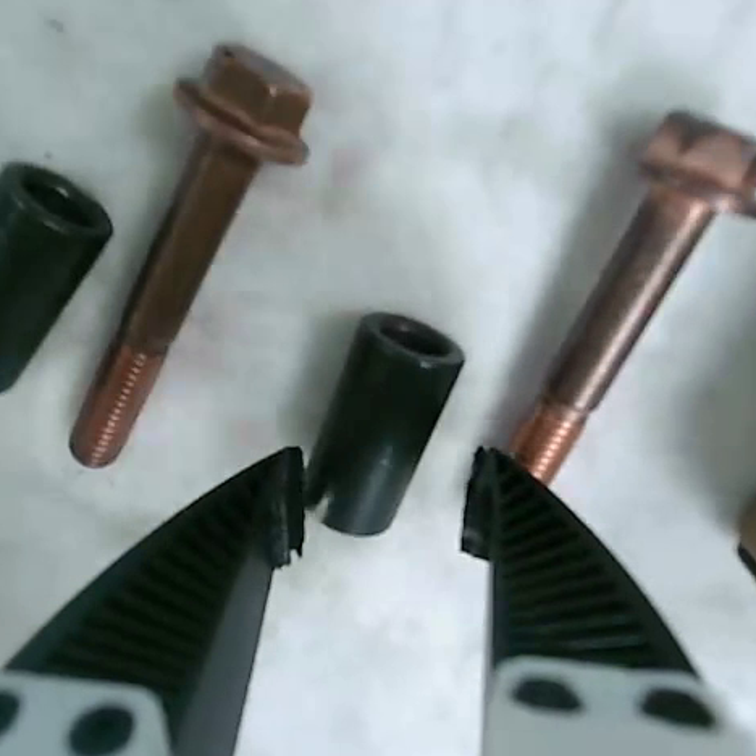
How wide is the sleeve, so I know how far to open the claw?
1.8 centimetres

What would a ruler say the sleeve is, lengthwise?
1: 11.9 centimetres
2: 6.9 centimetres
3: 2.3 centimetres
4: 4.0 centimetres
4

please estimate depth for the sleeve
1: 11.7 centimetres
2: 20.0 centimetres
1

